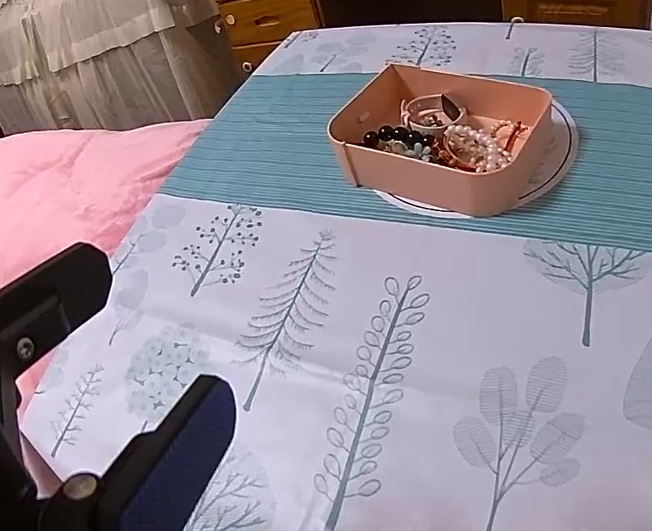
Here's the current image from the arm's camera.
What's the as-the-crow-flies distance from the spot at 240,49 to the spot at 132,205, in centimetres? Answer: approx. 86.0cm
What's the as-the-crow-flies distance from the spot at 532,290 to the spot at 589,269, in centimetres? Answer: approx. 4.5cm
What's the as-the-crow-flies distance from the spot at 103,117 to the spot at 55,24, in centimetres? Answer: approx. 41.0cm
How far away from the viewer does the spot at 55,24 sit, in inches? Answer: approx. 58.3in
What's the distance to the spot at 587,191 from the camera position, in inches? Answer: approx. 14.1in
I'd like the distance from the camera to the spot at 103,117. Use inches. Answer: approx. 67.4in
